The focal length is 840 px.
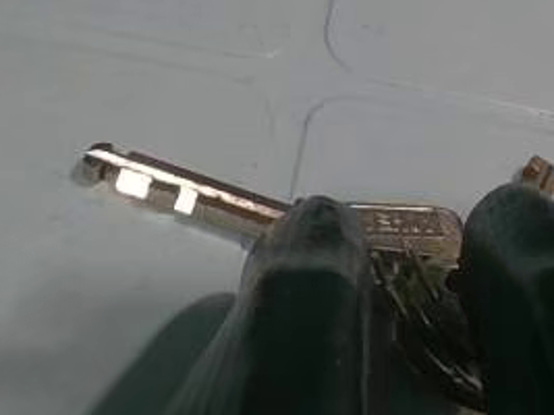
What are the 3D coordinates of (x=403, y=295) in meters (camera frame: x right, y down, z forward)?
(0.019, 0.013, 0.125)

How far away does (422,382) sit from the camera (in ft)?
0.387

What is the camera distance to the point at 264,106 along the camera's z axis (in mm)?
131

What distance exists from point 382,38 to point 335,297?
86mm

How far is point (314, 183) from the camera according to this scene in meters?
0.124

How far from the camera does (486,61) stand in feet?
0.505

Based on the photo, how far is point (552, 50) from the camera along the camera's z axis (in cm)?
16.3

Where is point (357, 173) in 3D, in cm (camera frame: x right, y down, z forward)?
(1.2, -0.5, 12.7)

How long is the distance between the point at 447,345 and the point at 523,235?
0.113 ft

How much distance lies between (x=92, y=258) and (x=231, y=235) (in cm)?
1.9

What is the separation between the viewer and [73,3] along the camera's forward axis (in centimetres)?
13.5

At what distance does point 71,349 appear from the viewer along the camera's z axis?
102 millimetres

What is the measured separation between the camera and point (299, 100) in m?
0.134

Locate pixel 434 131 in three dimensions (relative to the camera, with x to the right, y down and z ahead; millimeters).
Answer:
(26, -13, 138)

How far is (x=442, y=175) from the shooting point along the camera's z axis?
13.1 cm

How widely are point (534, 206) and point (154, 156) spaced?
5.3 cm

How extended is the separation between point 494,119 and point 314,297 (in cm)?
8.1
